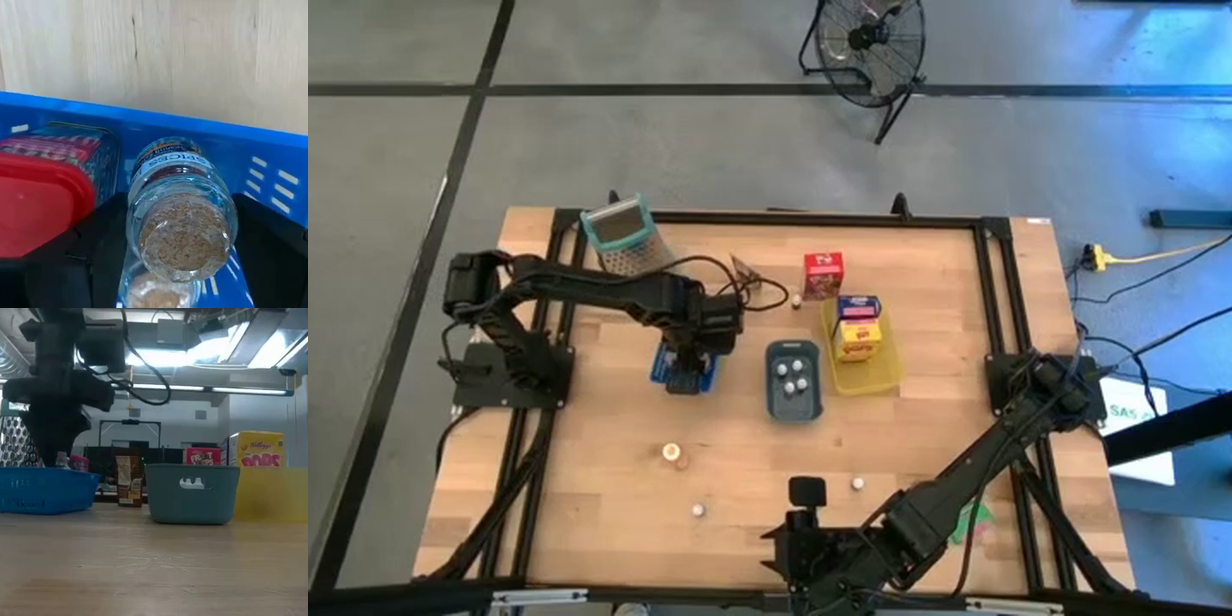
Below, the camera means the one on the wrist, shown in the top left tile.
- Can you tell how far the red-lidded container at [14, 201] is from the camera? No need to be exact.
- Looking through the camera, the red-lidded container at [14, 201] is about 8 cm away.
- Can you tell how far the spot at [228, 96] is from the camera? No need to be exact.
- Looking through the camera, the spot at [228, 96] is about 16 cm away.
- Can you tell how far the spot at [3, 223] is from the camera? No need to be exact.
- Looking through the camera, the spot at [3, 223] is about 8 cm away.
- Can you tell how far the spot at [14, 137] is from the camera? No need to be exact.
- Looking through the camera, the spot at [14, 137] is about 10 cm away.
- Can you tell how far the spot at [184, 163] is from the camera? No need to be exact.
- Looking through the camera, the spot at [184, 163] is about 10 cm away.
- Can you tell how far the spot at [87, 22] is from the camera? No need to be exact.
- Looking through the camera, the spot at [87, 22] is about 15 cm away.
